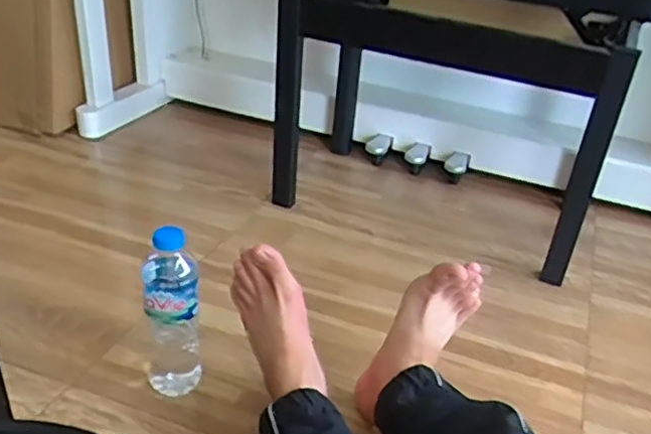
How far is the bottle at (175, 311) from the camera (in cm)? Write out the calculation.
Edge pixels: (168, 224), (173, 397)
True span ≈ 19.8 cm
Apparent span = √((173 − 168)² + (397 − 224)²) = 173 px
Focal length ≈ 650 px
Distance = focal length × true span / apparent span = 650 × 19.8 / 173 = 74.4 cm
